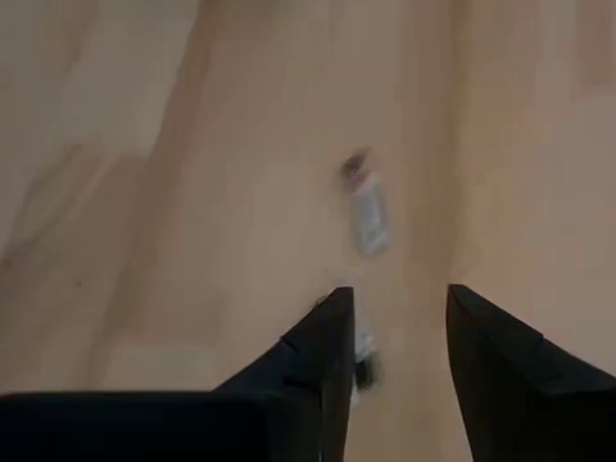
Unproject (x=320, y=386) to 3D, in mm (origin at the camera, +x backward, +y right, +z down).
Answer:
(-61, 2, 23)

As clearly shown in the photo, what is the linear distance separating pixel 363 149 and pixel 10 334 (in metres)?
0.164

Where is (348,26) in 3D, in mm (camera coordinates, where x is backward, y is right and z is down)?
(-219, 22, -108)

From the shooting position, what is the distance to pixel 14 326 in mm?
175

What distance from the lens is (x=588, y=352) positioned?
17.1cm

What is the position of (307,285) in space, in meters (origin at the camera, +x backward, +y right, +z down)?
(-0.179, 0.000, 0.023)

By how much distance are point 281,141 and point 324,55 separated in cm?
5.4

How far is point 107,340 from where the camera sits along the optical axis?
173mm

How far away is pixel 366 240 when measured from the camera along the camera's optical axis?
0.185m

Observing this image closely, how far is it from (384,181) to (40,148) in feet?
0.506

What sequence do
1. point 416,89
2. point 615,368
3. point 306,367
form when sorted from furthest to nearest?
point 416,89
point 615,368
point 306,367

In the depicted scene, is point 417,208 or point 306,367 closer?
point 306,367

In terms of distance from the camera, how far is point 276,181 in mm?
193

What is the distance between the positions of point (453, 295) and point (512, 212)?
0.116m

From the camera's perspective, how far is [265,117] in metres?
0.203

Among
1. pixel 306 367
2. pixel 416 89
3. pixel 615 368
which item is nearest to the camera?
pixel 306 367

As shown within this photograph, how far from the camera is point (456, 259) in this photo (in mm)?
183

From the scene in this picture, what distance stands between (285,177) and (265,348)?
76 millimetres

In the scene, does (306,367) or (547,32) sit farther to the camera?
(547,32)

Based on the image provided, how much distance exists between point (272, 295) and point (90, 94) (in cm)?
12.8

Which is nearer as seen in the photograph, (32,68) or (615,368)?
(615,368)

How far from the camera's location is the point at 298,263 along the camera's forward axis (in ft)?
0.598

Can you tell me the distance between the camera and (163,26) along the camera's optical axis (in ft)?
0.712
